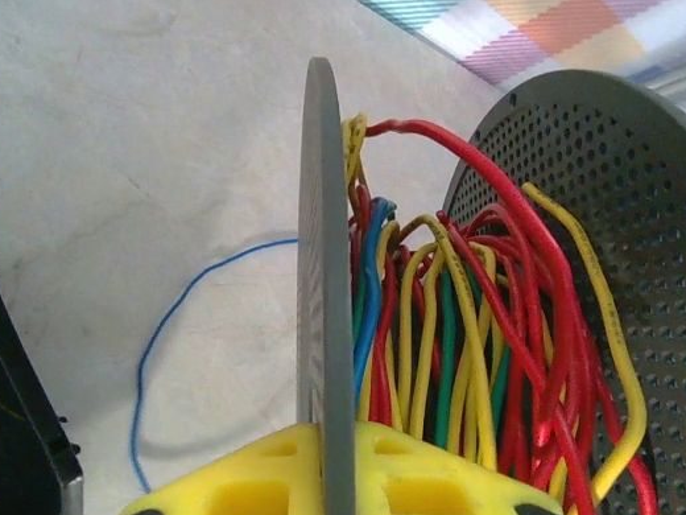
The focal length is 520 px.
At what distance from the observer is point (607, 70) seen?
70.9cm

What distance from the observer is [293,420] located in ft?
1.27

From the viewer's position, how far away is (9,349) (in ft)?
0.68

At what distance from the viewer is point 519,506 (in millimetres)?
63

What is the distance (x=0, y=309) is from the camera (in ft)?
0.68

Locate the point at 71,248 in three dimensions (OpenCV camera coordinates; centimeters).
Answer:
(-16.1, -0.5, 30.3)

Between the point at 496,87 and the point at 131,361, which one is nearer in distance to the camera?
the point at 131,361

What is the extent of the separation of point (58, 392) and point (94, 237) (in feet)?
0.30

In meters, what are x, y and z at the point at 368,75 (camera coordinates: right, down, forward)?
(0.026, -0.187, 0.532)

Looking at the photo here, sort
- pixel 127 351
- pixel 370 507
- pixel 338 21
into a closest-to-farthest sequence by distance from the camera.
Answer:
pixel 370 507 < pixel 127 351 < pixel 338 21

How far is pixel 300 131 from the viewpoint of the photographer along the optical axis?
448 millimetres

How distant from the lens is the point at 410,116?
0.57 metres

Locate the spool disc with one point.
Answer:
(319, 239)

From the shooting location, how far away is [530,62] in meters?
0.68

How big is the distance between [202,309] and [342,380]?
308 mm

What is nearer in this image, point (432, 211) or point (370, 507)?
point (370, 507)

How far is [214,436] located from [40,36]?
0.28m

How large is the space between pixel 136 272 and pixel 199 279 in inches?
1.77
